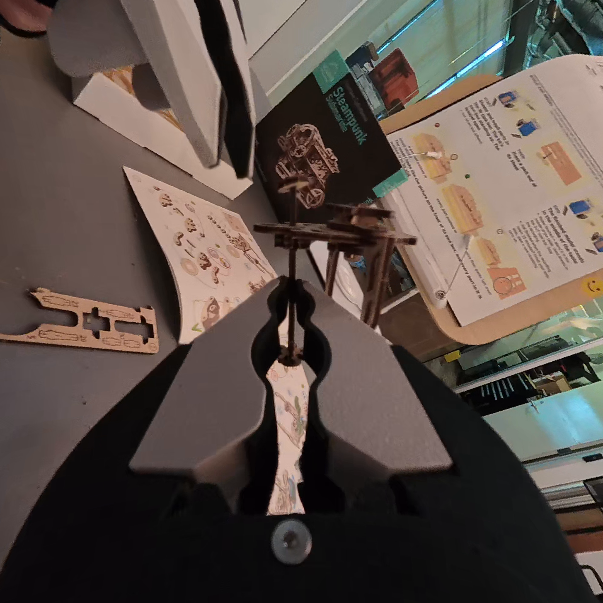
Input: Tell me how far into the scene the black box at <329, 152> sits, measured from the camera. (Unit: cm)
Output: Approximately 43.2 cm.
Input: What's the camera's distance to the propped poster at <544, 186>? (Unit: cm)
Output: Approximately 43.7 cm.
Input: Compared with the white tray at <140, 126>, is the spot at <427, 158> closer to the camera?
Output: No.
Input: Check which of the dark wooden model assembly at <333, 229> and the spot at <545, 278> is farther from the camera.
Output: The spot at <545, 278>.
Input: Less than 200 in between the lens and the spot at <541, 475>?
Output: Yes.
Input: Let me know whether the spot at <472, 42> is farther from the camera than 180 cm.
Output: Yes.
